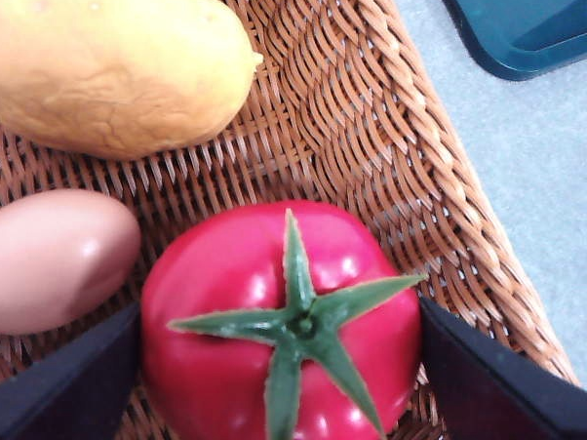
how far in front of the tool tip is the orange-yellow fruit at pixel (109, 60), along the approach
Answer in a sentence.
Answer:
To be level with the orange-yellow fruit at pixel (109, 60), the gripper must still advance 3.5 cm.
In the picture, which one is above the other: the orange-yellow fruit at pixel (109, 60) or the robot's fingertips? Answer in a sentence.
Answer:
The orange-yellow fruit at pixel (109, 60) appears above the robot's fingertips in the picture.
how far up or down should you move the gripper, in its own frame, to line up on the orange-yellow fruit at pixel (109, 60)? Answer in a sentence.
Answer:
The gripper's vertical error to the orange-yellow fruit at pixel (109, 60), expressed in its own frame, is 6.5 cm up.
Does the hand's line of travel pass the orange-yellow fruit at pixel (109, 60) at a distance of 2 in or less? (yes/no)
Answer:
No.
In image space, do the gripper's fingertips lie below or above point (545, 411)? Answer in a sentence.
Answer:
In the photo, the gripper's fingertips are above point (545, 411).
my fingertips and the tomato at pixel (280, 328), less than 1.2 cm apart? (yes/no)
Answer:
No.
